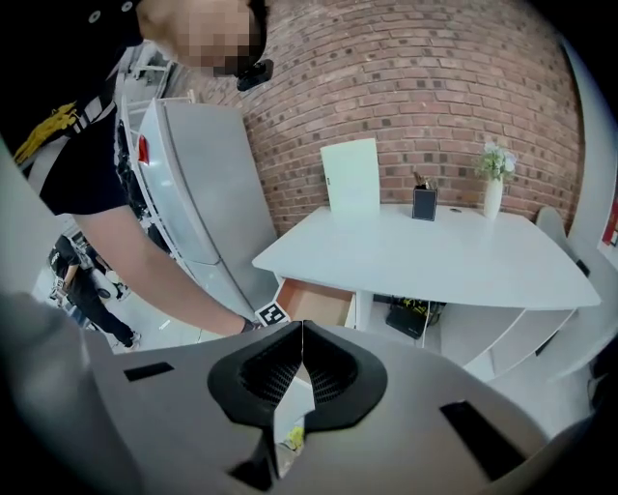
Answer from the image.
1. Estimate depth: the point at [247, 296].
That's 34.2 in.
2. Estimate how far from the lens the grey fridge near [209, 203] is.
24.3 in from the camera.
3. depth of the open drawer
About 23.1 in.
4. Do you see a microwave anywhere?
no
